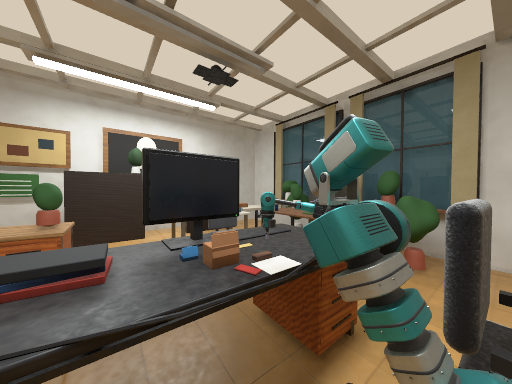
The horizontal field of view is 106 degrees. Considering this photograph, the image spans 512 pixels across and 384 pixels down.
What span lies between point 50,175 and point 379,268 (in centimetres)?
589.0

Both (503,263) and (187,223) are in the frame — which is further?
(187,223)

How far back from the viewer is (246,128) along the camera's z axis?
7.029m

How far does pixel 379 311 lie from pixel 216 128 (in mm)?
6540

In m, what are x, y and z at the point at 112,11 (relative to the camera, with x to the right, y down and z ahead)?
(-1.693, -2.129, 2.292)

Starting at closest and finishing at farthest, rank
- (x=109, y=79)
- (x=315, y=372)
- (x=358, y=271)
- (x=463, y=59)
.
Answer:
1. (x=358, y=271)
2. (x=315, y=372)
3. (x=463, y=59)
4. (x=109, y=79)

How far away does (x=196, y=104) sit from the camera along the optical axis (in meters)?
4.502

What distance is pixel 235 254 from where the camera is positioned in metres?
1.029

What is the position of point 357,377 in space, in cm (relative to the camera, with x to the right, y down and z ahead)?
(61.5, 112.5, 117.8)

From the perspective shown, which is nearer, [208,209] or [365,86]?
[208,209]

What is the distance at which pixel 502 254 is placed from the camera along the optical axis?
8.862 ft

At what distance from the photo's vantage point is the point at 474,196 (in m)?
2.798

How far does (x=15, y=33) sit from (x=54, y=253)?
4046 mm

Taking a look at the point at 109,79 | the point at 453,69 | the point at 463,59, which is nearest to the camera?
the point at 463,59

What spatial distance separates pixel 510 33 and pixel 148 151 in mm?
4664

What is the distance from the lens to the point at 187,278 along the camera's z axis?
34.06 inches

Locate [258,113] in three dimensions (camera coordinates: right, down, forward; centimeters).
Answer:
(7.0, -218.3, 540.3)

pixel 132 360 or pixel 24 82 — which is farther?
pixel 24 82

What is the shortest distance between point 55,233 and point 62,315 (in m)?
1.721

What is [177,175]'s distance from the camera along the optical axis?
52.32 inches

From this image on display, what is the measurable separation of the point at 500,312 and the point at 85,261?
10.670ft

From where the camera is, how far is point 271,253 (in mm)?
1126

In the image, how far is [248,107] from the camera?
17.052 feet
